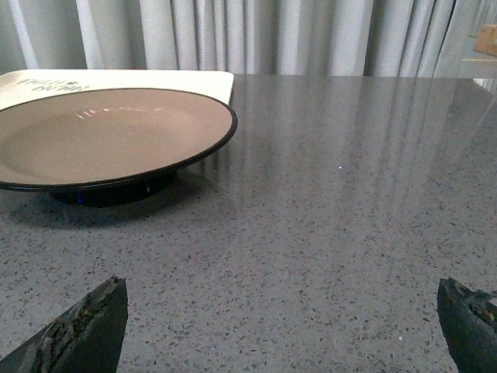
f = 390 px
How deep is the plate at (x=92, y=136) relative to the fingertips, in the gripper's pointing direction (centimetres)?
Approx. 29.0 centimeters.
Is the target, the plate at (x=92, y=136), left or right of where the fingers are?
From what I can see, left.
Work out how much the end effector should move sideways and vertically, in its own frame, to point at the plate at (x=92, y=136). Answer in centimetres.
Move 15.9 centimeters left and 6.5 centimeters down.
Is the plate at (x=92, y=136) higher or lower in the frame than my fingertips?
The plate at (x=92, y=136) is higher in the frame.
